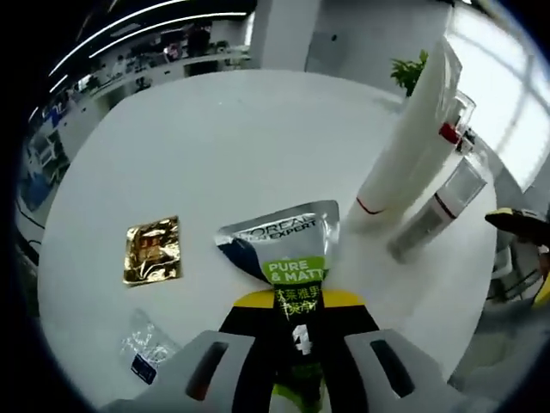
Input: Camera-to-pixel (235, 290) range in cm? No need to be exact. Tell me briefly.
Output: About 13 cm.
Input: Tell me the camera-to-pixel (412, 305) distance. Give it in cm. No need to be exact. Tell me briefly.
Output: Around 14 cm.
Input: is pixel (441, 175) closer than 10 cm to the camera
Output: No
